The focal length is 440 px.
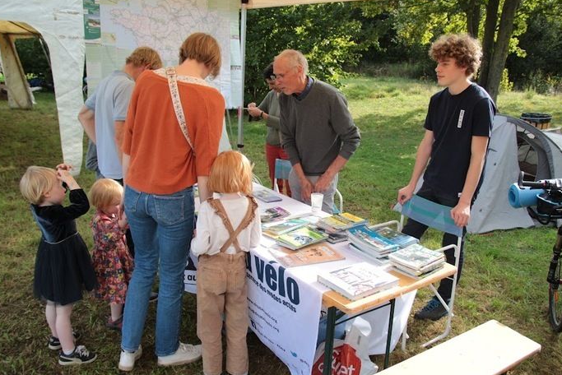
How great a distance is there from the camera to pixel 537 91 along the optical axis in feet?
59.2

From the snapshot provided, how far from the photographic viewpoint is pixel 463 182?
2540mm

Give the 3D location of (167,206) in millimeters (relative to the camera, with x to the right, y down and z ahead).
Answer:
(-517, 84, 2003)

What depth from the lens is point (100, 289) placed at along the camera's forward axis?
8.36 ft

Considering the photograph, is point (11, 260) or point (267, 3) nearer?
point (11, 260)

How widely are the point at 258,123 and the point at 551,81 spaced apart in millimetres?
15877

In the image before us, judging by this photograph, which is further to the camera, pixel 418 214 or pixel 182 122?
pixel 418 214

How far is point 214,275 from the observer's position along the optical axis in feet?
6.62

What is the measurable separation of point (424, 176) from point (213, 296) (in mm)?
1512

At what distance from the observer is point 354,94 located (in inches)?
598

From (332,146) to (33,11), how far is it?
125 inches

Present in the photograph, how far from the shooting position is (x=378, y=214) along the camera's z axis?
4.91 metres

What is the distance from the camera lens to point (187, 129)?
1904mm

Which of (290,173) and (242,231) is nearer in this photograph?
(242,231)

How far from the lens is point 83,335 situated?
8.77 feet

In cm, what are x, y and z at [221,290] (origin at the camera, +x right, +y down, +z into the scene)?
(-28, 48, 205)

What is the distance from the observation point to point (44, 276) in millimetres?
2235

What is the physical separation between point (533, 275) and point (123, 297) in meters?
3.19

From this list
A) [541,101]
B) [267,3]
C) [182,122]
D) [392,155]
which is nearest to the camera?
[182,122]

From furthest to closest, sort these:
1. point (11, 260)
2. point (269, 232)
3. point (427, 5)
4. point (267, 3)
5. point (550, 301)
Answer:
point (427, 5) > point (267, 3) > point (11, 260) > point (550, 301) > point (269, 232)

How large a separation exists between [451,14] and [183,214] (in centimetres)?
1065

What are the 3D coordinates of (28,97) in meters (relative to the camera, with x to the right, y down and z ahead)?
(-6.34, -2.26, 11.04)

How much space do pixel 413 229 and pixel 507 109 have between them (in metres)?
11.4
